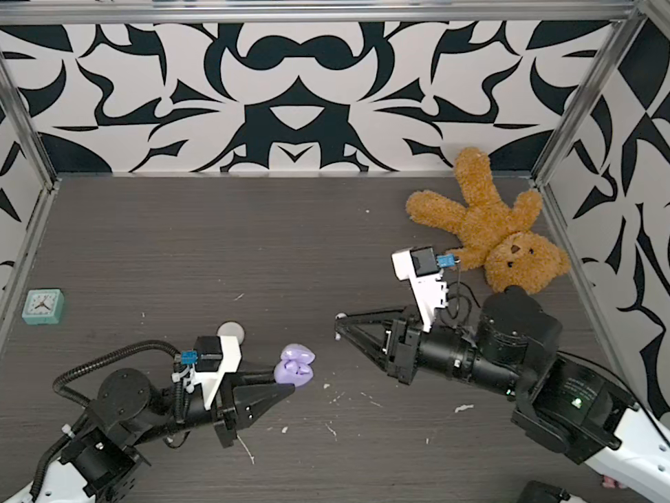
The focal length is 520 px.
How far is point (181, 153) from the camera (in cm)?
124.1
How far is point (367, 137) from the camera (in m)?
1.212
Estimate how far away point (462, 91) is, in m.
1.128
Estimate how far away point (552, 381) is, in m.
0.524
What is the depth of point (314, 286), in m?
1.049
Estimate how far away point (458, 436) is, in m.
0.867
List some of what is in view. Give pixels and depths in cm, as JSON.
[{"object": "small teal square clock", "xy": [45, 305], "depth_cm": 99.0}]
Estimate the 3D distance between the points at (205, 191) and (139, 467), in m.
0.748
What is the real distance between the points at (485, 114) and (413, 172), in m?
0.209
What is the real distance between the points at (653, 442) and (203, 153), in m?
0.996
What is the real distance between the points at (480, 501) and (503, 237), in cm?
47.1
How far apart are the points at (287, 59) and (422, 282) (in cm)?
64.9
